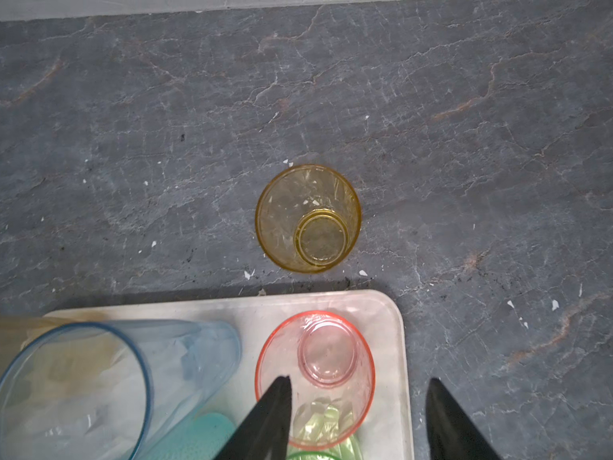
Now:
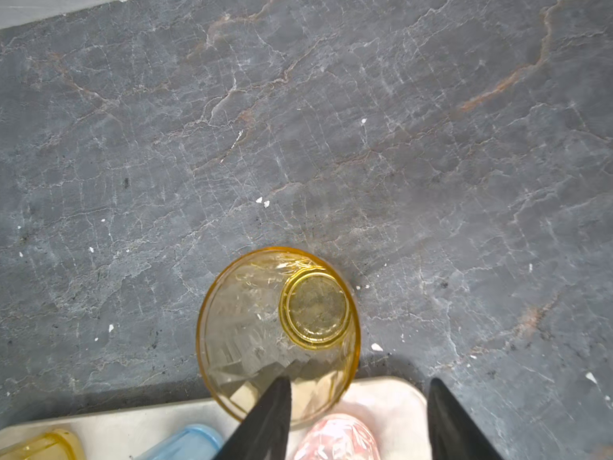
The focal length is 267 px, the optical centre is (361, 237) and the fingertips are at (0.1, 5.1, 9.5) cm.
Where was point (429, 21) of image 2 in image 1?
[416, 60]
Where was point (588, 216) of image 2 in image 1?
[513, 196]
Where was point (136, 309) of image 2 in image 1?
[177, 231]
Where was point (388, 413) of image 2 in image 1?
[368, 320]
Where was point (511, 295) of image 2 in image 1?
[459, 244]
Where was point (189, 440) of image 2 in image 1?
[210, 332]
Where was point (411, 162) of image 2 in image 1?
[398, 148]
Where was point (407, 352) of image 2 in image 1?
[385, 278]
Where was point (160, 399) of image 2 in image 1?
[190, 299]
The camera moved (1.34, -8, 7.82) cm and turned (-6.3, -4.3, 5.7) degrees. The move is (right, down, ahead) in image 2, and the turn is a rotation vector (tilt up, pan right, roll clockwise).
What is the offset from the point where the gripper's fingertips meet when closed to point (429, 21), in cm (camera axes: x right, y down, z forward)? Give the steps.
Match in image 1: (416, 60)
Lens distortion: small, but non-square pixels can throw off triangulation
Depth ≈ 23.1 cm
Right of the camera ≈ 6.0 cm
Down from the camera ≈ -17.4 cm
From the fingertips = (right, down, depth) − fingertips = (6.0, -17.4, 23.1) − (0.1, 5.1, 9.5) = (5.9, -22.5, 13.6) cm
Is that point where the fingertips would close? no
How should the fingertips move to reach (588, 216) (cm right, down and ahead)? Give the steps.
Match in image 1: (513, 196)
Lens distortion: small
Corrected for the turn = (513, 196) rotated by (6.3, 4.3, -5.7) degrees = (539, 145)
Parallax in y = 145 − 216 = -71 px
Pixels from centre = 145 − 237 = -92 px
Depth = (focal length × move down − pixels from centre × move ahead) / parallax = (267 × (-8) − (-92) × 7.82) / (-71) = (-2136 − (-719.44)) / (-71) = -1416.56 / (-71) = 20.0 cm
Right of the camera ≈ 17.2 cm
Down from the camera ≈ -1.5 cm
From the fingertips = (right, down, depth) − fingertips = (17.2, -1.5, 20.0) − (0.1, 5.1, 9.5) = (17.1, -6.6, 10.5) cm
Is that point where the fingertips would close? no
